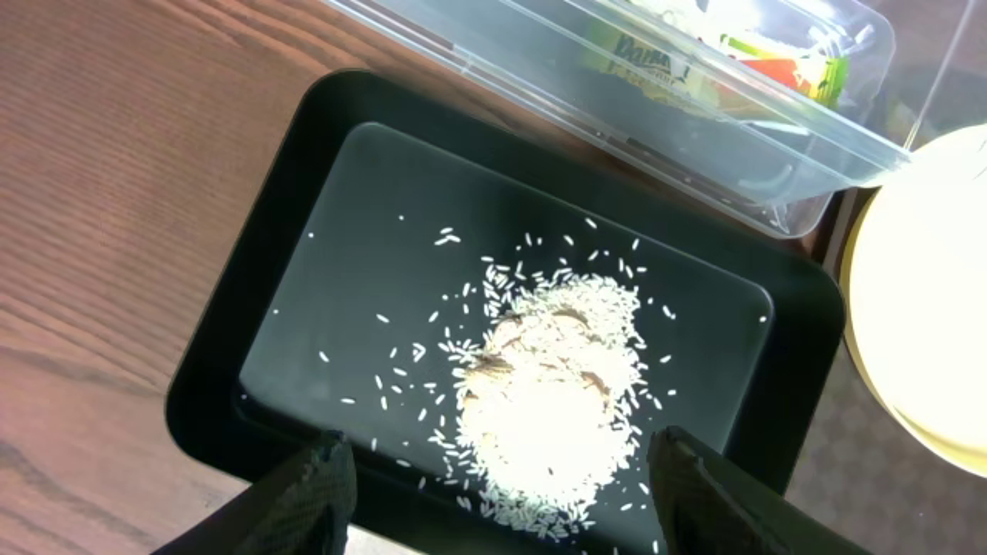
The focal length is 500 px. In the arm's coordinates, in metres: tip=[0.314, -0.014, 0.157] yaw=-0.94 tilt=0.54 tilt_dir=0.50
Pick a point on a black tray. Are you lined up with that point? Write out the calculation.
Black tray: pixel (233, 355)
Spot straight below the gripper: (469, 370)
Error right in the picture ~ -0.119 m
Error up in the picture ~ 0.007 m
Picture right, in the arm's axes = (cos(yaw), sin(yaw)) = (cos(-0.94), sin(-0.94)) = (0.590, -0.808)
Picture up, in the arm's axes = (-sin(yaw), cos(yaw)) = (0.808, 0.590)
Move = error right * picture right + error up * picture up = -0.119 * (0.590, -0.808) + 0.007 * (0.808, 0.590) = (-0.065, 0.100) m
New position = tip + move = (0.314, -0.014) + (-0.065, 0.100) = (0.249, 0.086) m
Distance to move = sqrt((-0.065)**2 + 0.100**2) = 0.119 m
Lined up (within 0.02 m)? 0.119 >= 0.02, so no
